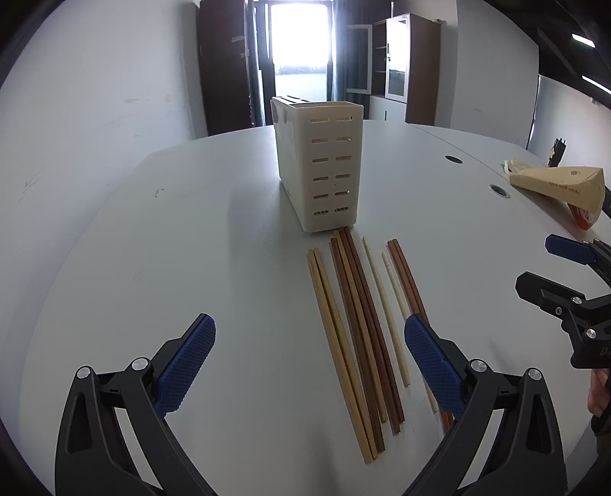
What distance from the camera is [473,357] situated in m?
0.160

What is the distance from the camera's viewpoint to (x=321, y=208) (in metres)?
0.268

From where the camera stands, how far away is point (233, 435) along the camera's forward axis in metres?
0.127

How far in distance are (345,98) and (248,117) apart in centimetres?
145.2

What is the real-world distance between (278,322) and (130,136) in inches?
36.71

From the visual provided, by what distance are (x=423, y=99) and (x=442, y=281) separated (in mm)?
2373

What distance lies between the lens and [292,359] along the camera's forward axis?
0.579 feet

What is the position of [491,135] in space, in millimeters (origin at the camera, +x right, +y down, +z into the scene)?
(2047, -1300, 1772)

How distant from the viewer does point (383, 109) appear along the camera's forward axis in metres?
2.201

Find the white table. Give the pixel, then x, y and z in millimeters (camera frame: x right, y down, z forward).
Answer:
[191,248], at (-152, -4, 278)

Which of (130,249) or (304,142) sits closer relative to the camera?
(304,142)

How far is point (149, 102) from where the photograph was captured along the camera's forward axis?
722 mm

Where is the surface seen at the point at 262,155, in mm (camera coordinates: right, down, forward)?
(-108, -228, 515)

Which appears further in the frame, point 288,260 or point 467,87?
point 467,87

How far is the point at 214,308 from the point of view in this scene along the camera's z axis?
0.701 feet

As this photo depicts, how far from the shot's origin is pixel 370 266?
9.85 inches

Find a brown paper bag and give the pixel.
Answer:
(561, 183)

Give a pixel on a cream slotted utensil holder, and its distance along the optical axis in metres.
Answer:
(325,164), 0.234 metres

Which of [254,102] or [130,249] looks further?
[254,102]

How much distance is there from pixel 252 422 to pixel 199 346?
9.8cm
